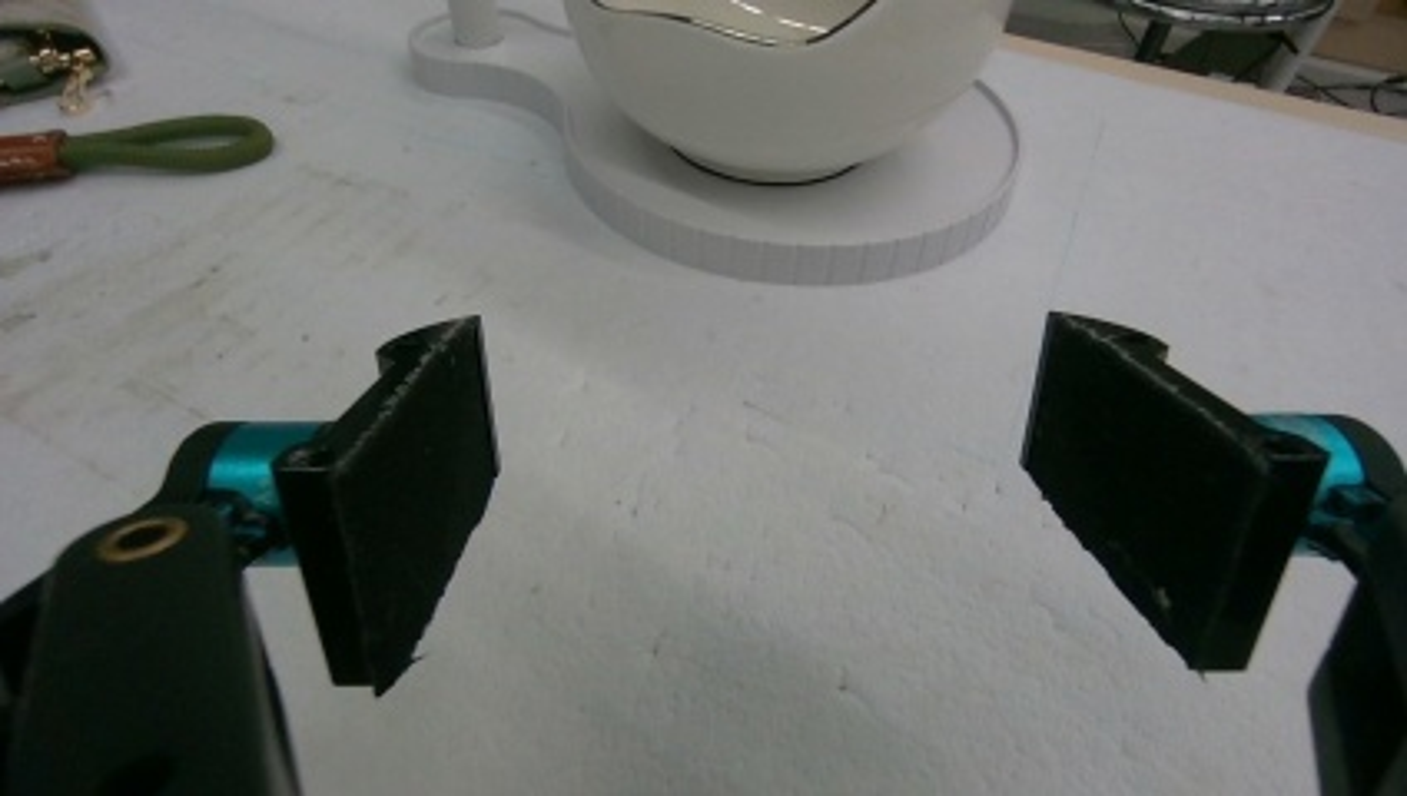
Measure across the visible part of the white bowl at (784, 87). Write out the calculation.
True span ≈ 10.3 cm
Opposite edges: (608, 91), (963, 91)
Span in pixels = 963 − 608 = 355 px
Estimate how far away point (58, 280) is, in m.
0.215
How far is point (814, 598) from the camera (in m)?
0.153
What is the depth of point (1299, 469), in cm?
6.9
